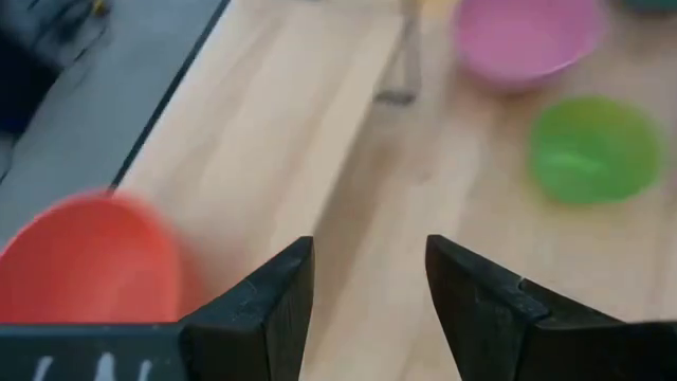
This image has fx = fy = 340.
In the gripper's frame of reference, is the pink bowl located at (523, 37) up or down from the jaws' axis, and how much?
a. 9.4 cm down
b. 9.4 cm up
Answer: b
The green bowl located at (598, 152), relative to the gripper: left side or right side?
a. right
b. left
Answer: a
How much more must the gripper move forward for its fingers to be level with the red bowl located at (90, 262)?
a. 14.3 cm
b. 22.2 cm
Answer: a
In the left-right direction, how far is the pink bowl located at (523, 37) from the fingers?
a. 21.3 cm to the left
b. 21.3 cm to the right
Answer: b
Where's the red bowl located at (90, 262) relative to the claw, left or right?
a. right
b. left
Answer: b
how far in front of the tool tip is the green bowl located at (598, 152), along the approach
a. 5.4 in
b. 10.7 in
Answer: b
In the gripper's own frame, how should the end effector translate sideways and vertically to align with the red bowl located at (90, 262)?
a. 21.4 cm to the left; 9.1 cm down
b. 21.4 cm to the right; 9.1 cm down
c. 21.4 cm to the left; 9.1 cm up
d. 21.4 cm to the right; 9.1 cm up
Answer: a
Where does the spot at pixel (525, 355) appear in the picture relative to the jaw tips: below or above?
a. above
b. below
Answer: b
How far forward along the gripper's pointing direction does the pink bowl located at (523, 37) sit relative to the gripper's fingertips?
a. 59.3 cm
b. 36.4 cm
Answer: b
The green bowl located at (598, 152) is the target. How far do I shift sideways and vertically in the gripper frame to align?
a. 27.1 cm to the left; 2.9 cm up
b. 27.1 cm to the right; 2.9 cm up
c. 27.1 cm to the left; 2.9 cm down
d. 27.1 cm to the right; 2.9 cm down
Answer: d
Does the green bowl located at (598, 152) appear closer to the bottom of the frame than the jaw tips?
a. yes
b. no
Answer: b
